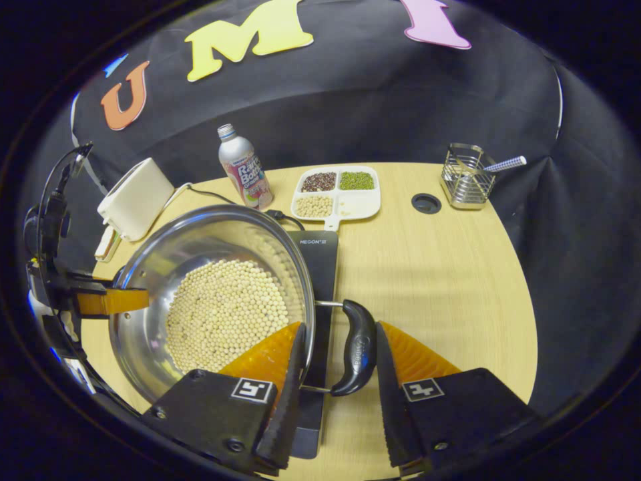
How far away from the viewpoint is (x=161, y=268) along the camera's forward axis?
23.6cm

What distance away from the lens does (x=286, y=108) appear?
0.426m

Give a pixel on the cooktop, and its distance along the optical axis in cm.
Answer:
(321, 267), 24.5 cm

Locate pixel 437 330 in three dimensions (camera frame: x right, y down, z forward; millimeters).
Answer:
(138, 122, 210)

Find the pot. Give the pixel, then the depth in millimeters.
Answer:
(201, 247), 251 millimeters

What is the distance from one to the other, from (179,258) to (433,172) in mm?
488

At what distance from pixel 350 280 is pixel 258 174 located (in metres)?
0.263

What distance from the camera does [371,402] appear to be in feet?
0.543

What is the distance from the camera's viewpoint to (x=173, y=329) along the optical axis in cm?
21.4

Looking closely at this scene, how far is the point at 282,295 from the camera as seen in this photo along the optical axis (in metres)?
0.217

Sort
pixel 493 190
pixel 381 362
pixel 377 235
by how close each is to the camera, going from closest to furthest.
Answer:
1. pixel 381 362
2. pixel 377 235
3. pixel 493 190

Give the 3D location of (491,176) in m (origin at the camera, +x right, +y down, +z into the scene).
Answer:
(0.257, -0.114, 0.238)

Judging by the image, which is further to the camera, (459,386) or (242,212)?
(242,212)

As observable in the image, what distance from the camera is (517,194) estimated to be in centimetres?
49.4

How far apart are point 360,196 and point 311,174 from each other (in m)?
0.143

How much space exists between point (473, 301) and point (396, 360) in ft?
0.680

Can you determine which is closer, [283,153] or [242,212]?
[242,212]

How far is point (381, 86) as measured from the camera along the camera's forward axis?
1.142 ft

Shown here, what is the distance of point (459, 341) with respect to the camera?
193 mm
